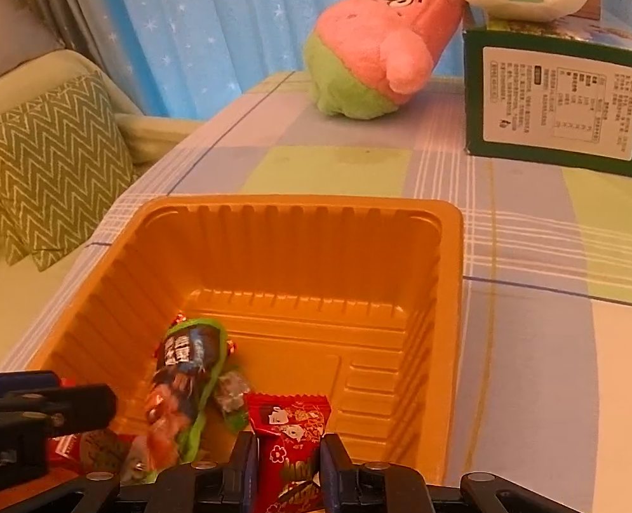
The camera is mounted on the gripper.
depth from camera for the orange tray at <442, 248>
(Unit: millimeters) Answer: 247 millimeters
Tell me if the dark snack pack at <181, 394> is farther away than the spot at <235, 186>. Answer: No
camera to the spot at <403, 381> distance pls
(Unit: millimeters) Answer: 244 millimeters
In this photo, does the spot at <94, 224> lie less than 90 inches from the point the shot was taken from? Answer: Yes
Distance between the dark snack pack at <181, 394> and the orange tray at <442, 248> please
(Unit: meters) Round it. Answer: 0.15 meters
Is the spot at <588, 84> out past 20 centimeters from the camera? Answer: Yes
